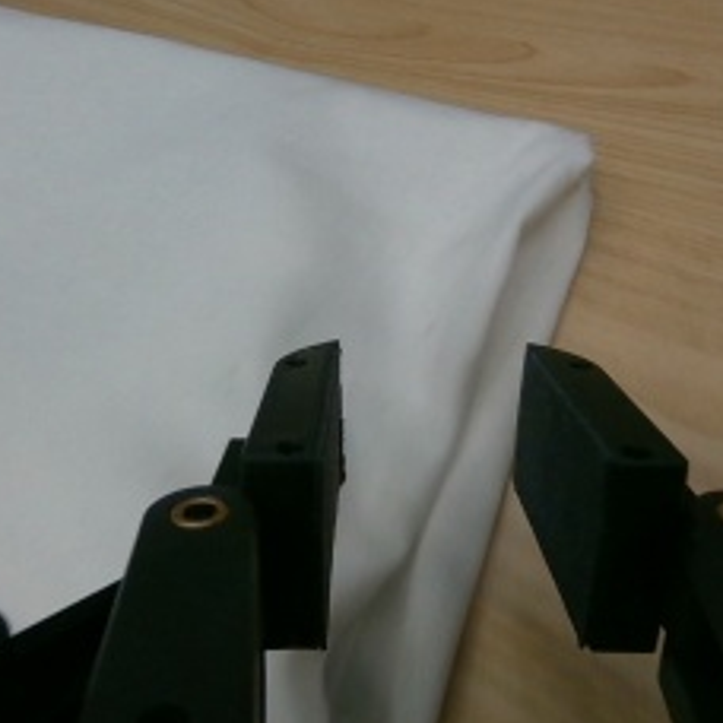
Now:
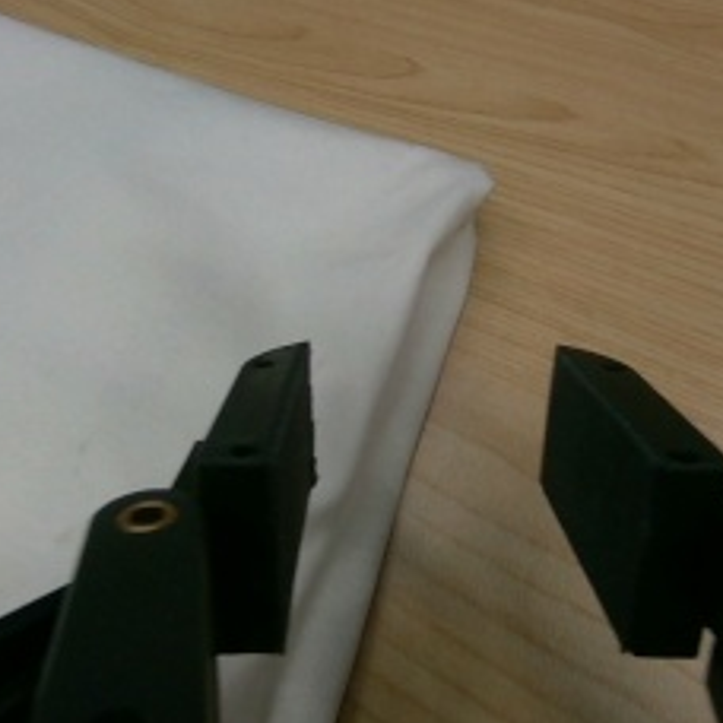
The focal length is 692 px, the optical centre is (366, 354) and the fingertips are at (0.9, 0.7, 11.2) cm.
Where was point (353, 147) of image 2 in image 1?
[474, 125]
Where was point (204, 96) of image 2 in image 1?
[339, 91]
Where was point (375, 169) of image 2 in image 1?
[491, 148]
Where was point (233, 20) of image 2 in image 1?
[362, 25]
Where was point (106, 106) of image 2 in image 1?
[255, 108]
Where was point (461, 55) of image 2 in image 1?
[576, 34]
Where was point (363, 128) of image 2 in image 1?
[482, 109]
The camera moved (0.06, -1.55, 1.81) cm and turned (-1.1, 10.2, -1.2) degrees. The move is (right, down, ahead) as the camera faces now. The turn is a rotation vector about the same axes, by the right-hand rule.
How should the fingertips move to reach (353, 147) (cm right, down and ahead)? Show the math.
In image 1: (474, 125)
Lens distortion: small
Without the rotation = (474, 125) rotated by (1.1, -10.2, 1.2) degrees = (355, 114)
Shift in y = 114 − 147 = -33 px
Pixels from centre = 114 − 354 = -240 px
Depth = (focal length × move down − pixels from centre × move ahead) / shift = (692 × (-1.55) − (-240) × 1.81) / (-33) = (-1072.6 − (-434.4)) / (-33) = -638.2 / (-33) = 19.3 cm
Right of the camera = (x − centre x) × depth / focal length = (353 − 366) × 19.3 / 692 = -0.4 cm
Down from the camera = (y − centre y) × depth / focal length = (147 − 354) × 19.3 / 692 = -5.8 cm
From the fingertips = (right, down, depth) − fingertips = (-0.4, -5.8, 19.3) − (0.9, 0.7, 11.2) = (-1.3, -6.5, 8.1) cm
Would closing now pinch that exact spot? no
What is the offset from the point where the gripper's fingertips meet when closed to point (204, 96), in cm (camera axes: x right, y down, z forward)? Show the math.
In image 1: (339, 91)
Lens distortion: small
Without the rotation = (339, 91) rotated by (1.1, -10.2, 1.2) degrees = (219, 68)
Shift in y = 68 − 96 = -28 px
Pixels from centre = 68 − 354 = -286 px
Depth = (focal length × move down − pixels from centre × move ahead) / shift = (692 × (-1.55) − (-286) × 1.81) / (-28) = (-1072.6 − (-517.66)) / (-28) = -554.94 / (-28) = 19.8 cm
Right of the camera = (x − centre x) × depth / focal length = (204 − 366) × 19.8 / 692 = -4.6 cm
Down from the camera = (y − centre y) × depth / focal length = (96 − 354) × 19.8 / 692 = -7.4 cm
From the fingertips = (right, down, depth) − fingertips = (-4.6, -7.4, 19.8) − (0.9, 0.7, 11.2) = (-5.5, -8.1, 8.6) cm
Would closing now pinch that exact spot? no
